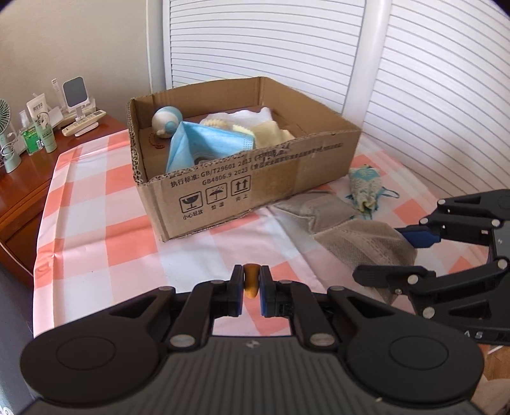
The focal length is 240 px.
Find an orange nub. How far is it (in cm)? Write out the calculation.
Position in the image: (251, 281)
Opposite edges: (252, 263), (252, 298)
Apparent span = 298 - 263 = 35 px
True span ≈ 2.0 cm
Distance = focal length × true span / apparent span = 240 × 2.0 / 35 = 13.7 cm
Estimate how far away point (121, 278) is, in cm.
18.8
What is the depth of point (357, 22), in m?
0.33
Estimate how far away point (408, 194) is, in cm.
29.0
